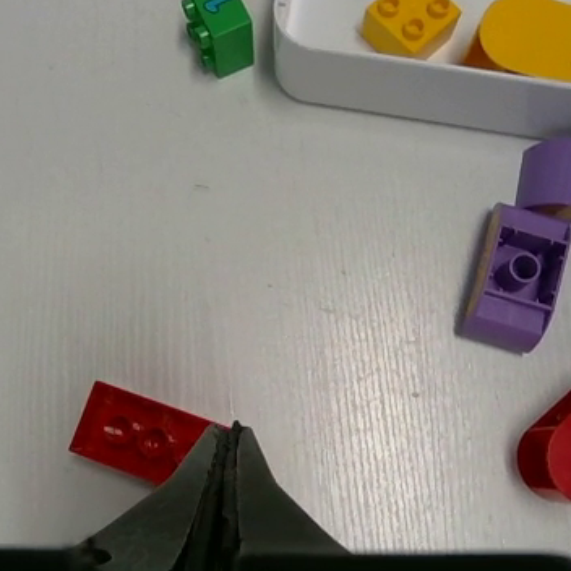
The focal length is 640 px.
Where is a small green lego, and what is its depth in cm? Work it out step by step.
Location: (214, 12)
Endpoints: (191, 37), (246, 9)
Size in pixels = √((246 - 191)² + (37 - 9)²) = 62 px
Actual size ≈ 2.8 cm
Distance = focal length × actual size / size in pixels = 640 × 2.8 / 62 = 28.9 cm
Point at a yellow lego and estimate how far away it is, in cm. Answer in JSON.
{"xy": [409, 21], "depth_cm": 28.5}
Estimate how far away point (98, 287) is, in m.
0.296
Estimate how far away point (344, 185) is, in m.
0.300
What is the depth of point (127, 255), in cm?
29.8
